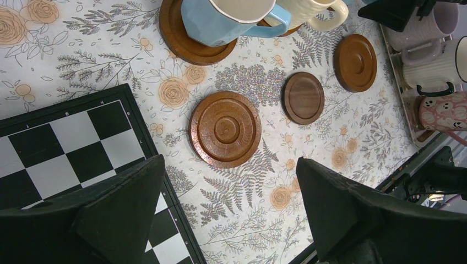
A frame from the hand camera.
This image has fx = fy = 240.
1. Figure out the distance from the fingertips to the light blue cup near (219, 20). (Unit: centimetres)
Something like 15 cm.
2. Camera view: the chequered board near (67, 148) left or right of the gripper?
Left, judging by the image.
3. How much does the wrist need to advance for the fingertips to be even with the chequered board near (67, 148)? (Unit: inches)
I'd say 3 in.
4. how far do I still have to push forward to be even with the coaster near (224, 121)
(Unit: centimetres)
Roughly 15 cm ahead of the tips.
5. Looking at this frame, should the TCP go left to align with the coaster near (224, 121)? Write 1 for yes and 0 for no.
1
